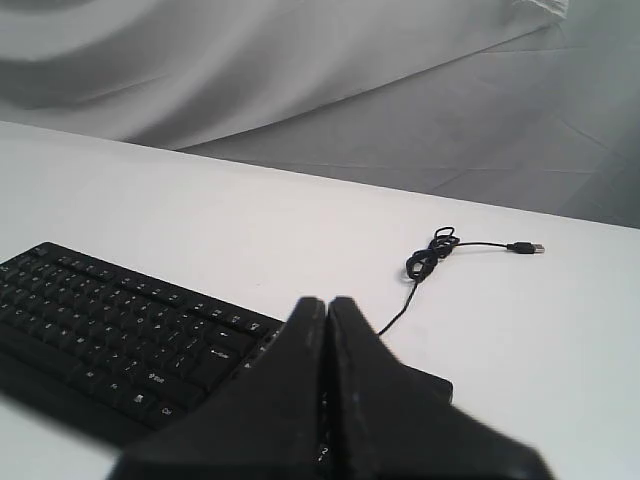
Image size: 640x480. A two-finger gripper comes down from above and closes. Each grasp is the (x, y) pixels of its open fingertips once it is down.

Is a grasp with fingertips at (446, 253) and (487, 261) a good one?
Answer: No

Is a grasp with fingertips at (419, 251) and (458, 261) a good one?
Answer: Yes

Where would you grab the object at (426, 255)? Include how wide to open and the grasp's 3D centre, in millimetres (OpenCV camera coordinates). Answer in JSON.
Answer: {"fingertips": [[410, 252], [455, 270]], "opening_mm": 53, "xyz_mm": [116, 43, 505]}

